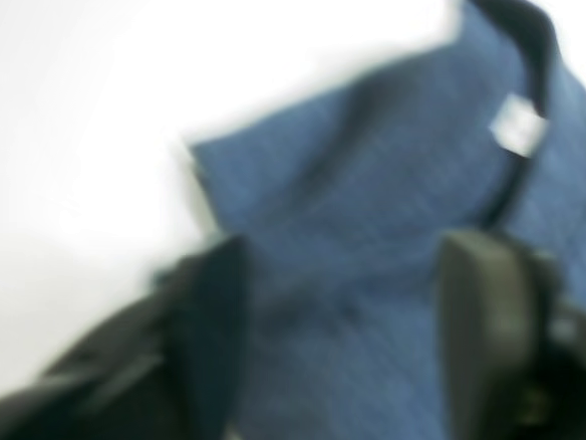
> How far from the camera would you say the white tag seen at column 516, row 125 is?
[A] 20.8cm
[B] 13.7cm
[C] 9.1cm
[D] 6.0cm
A
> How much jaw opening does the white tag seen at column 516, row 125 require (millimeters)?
19mm
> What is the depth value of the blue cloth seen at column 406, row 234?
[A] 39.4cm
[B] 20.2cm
B
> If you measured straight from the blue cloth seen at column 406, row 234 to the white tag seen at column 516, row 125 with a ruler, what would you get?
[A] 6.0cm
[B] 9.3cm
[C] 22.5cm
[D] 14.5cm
A
